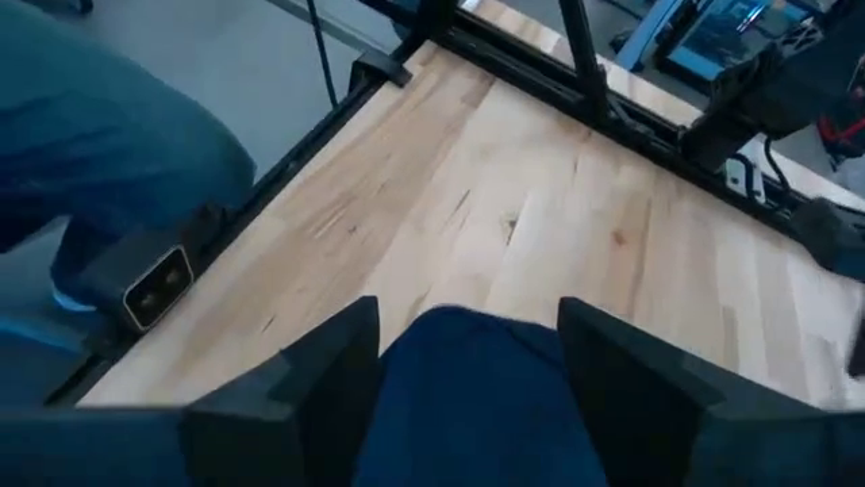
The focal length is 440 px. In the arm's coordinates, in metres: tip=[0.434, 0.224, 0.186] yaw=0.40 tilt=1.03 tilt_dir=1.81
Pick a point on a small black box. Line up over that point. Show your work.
Small black box: pixel (153, 282)
Where the gripper would land: (391, 433)
Gap right in the image ≈ -0.132 m
Gap up in the image ≈ 0.079 m
Image right, in the arm's axes = (cos(yaw), sin(yaw)) = (cos(0.40), sin(0.40)) = (0.921, 0.389)
Image up, in the arm's axes = (-sin(yaw), cos(yaw)) = (-0.389, 0.921)
Move = gap right × image right + gap up × image up = -0.132 × (0.921, 0.389) + 0.079 × (-0.389, 0.921) = (-0.152, 0.021) m
New position = tip + move = (0.434, 0.224) + (-0.152, 0.021) = (0.282, 0.245) m
Length of the move = √((-0.152)² + 0.021²) = 0.153 m
Lined up before moving (within 0.02 m)? 0.153 ≥ 0.02, so no
